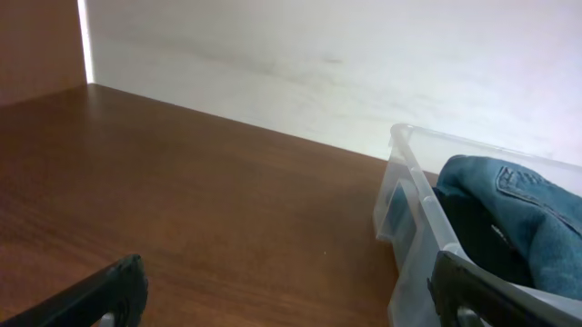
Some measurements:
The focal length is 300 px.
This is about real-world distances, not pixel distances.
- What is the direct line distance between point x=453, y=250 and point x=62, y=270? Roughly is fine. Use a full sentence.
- Taking depth into account, point x=453, y=250 and point x=62, y=270 are 326 mm apart.
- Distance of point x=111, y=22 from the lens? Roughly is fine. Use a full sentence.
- Point x=111, y=22 is at a depth of 617 mm.
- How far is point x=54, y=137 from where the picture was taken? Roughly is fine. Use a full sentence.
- The camera's distance to point x=54, y=137 comes out to 456 mm.
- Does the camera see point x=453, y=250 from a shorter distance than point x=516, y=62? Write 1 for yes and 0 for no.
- 1
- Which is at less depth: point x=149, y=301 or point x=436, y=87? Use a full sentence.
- In the depth comparison of point x=149, y=301 and point x=436, y=87, the closer one is point x=149, y=301.
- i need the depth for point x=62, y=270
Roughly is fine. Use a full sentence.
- From the lens, point x=62, y=270 is about 267 mm away.
